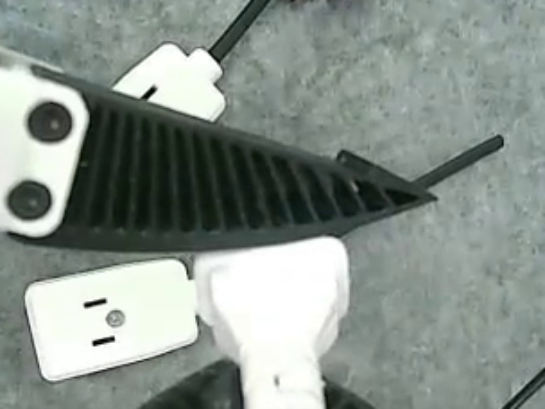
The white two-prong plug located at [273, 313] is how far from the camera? roughly 12.5cm
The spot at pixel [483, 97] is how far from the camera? roughly 30.2cm
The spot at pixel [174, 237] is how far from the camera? roughly 12.8cm
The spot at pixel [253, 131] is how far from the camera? roughly 28.1cm
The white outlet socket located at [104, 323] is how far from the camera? roughly 25.2cm
